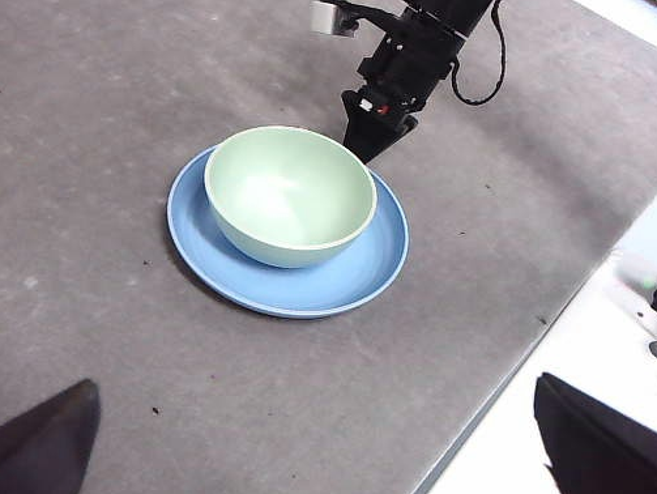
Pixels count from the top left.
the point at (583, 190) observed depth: 64 cm
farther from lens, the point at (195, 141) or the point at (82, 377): The point at (195, 141)
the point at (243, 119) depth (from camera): 60 cm
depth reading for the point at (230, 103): 61 cm
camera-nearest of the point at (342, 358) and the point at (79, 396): The point at (79, 396)
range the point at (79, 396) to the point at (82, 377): 30 cm
